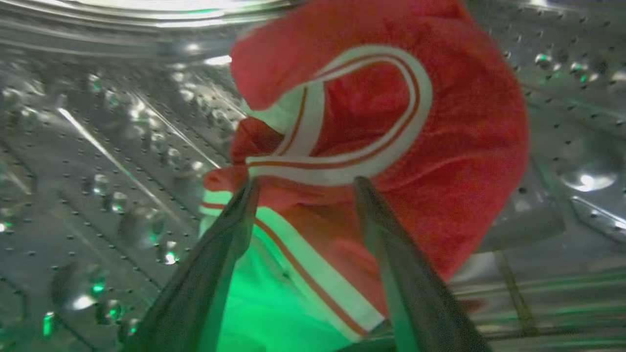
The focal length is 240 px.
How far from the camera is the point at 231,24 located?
22.2 centimetres

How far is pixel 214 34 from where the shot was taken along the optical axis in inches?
8.71
